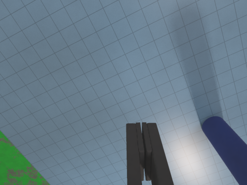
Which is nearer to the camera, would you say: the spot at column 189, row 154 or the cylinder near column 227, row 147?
The cylinder near column 227, row 147.
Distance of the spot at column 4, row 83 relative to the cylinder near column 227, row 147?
21.5 cm.
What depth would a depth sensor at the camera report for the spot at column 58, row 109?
19.4 cm.
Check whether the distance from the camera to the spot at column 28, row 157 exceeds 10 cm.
Yep.
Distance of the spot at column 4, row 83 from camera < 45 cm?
Yep.
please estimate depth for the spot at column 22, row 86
18.3 cm.
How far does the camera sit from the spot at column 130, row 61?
17.5 cm.
